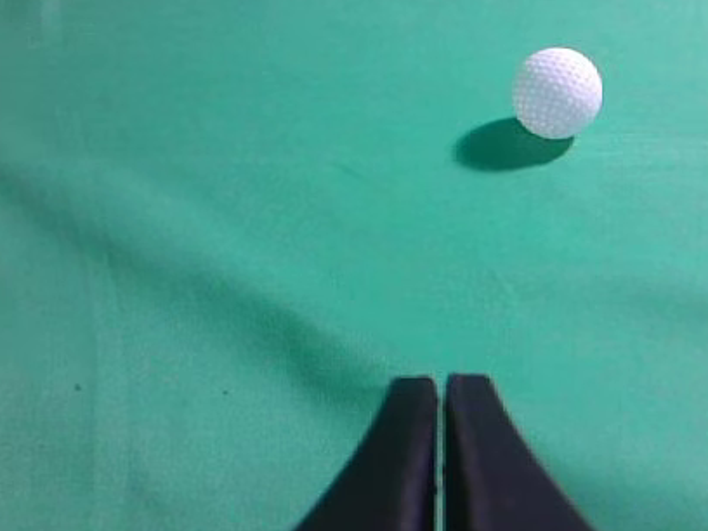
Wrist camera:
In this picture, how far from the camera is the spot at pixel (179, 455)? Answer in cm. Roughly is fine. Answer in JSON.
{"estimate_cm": 26}
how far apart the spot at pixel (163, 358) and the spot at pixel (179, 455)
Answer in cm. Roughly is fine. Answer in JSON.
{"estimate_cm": 4}
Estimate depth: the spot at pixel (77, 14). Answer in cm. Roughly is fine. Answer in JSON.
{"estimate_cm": 44}
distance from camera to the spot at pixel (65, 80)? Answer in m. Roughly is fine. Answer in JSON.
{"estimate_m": 0.39}
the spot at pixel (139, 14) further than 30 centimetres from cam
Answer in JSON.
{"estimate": true}
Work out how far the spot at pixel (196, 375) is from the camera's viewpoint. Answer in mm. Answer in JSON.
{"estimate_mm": 278}
